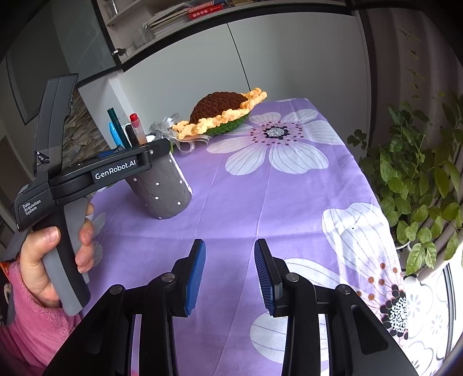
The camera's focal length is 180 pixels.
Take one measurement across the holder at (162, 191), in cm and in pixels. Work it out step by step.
Real size: about 6.2 cm
Edge pixels: (143, 202), (183, 174)
Size in the image = sqrt((183 - 143)^2 + (202 - 174)^2) = 49 px
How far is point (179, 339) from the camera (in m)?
0.12
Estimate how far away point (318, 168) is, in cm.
21.3
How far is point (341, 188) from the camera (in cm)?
17.9
